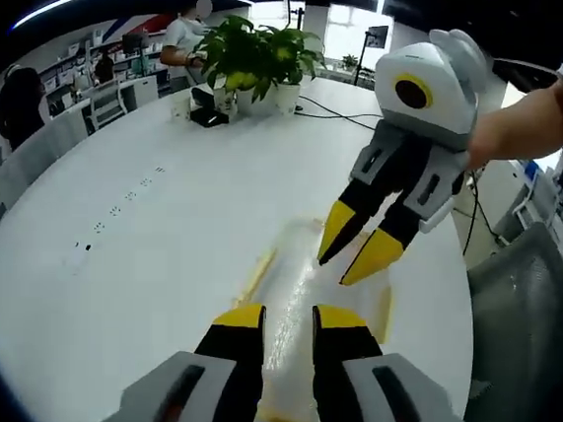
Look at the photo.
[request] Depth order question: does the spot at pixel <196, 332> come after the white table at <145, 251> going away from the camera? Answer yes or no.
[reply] No.
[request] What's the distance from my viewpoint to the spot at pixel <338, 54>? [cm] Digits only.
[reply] 388.8
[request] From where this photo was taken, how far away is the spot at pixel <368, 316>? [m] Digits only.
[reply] 0.199
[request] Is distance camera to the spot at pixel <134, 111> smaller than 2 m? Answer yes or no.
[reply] Yes.
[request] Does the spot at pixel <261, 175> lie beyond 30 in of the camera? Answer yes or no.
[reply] No.
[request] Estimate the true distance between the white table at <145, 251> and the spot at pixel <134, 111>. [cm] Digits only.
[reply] 81.0
